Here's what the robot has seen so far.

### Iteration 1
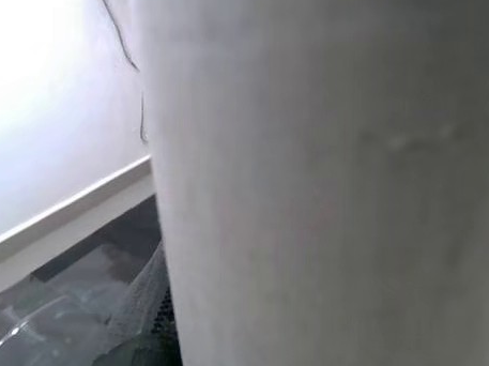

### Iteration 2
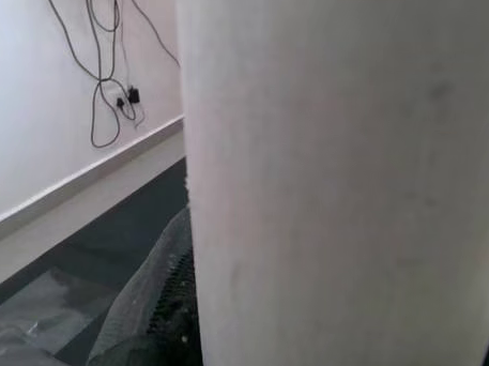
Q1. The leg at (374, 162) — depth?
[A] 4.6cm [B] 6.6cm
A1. [A] 4.6cm

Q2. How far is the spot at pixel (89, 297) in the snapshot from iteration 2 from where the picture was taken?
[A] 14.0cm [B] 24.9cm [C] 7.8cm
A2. [B] 24.9cm

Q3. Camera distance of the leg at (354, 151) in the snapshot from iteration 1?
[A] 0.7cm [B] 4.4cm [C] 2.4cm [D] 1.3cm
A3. [B] 4.4cm

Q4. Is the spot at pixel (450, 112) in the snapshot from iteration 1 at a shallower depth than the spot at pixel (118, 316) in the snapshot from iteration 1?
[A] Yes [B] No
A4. [A] Yes

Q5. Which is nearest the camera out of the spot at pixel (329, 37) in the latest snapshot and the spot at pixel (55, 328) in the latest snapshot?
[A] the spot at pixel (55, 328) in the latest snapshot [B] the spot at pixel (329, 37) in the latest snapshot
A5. [B] the spot at pixel (329, 37) in the latest snapshot

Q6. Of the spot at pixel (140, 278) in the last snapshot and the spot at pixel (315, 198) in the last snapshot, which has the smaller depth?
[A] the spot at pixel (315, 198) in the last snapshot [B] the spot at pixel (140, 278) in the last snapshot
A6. [A] the spot at pixel (315, 198) in the last snapshot

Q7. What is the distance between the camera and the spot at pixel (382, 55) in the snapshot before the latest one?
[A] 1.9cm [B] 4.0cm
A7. [B] 4.0cm

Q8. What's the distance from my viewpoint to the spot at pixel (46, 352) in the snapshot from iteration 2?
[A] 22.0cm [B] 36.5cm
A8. [A] 22.0cm

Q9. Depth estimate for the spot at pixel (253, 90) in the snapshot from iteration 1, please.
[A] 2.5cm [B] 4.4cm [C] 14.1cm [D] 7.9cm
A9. [B] 4.4cm

